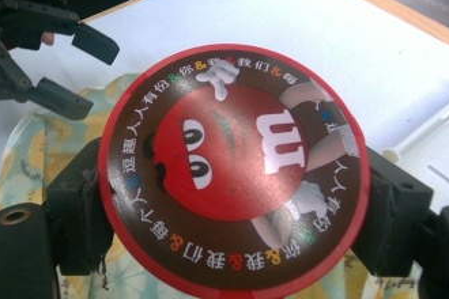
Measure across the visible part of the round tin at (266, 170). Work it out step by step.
Real size ≈ 6.6 cm
Edges: (100, 170), (368, 170)
Size in pixels = 368 - 100 = 268 px
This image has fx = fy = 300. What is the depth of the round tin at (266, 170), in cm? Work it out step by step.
Distance = focal length · real size / size in pixels = 300 · 6.6 / 268 = 7.4 cm
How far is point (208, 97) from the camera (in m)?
0.08
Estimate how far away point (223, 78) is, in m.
0.08
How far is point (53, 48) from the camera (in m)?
0.39
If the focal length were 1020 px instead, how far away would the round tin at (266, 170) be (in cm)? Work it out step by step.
Distance = focal length · real size / size in pixels = 1020 · 6.6 / 268 = 25.1 cm
